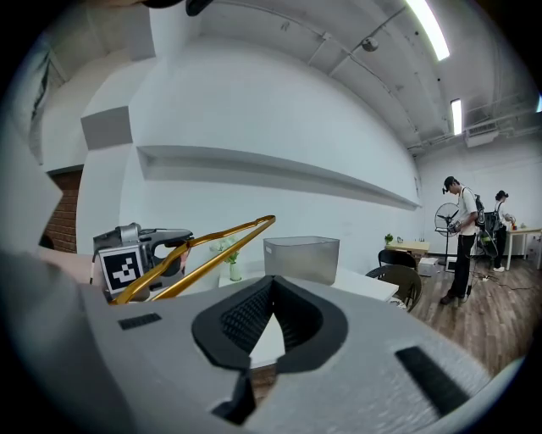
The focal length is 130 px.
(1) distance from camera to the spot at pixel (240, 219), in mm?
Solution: 814 mm.
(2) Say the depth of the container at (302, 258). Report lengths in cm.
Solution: 51.0 cm.
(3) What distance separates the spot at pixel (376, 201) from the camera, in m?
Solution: 1.465 m.
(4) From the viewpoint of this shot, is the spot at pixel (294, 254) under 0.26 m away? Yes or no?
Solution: No.
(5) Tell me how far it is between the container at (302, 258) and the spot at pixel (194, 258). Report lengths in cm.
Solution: 62.9 cm.
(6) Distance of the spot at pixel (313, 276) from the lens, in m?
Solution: 0.531 m.
